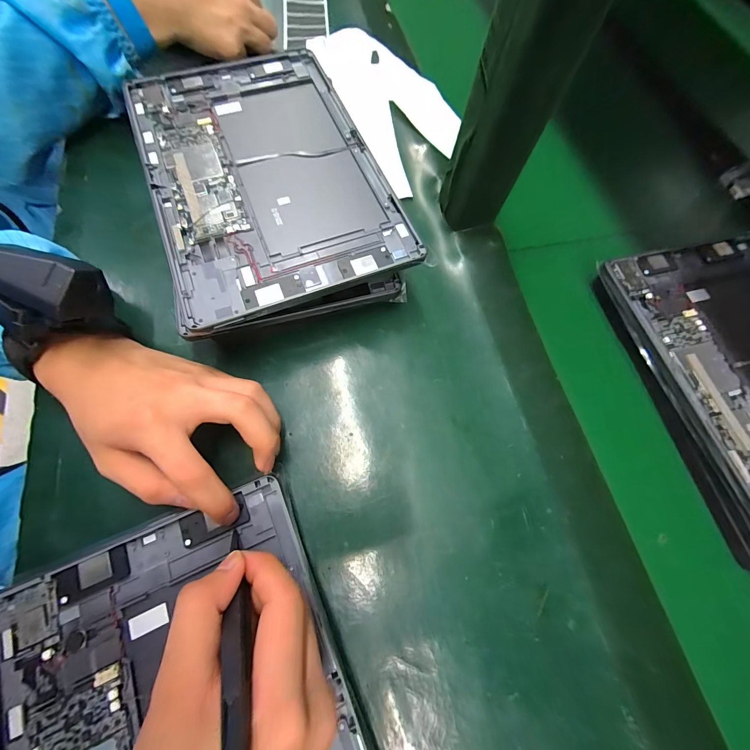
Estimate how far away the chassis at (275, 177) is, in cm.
25.1
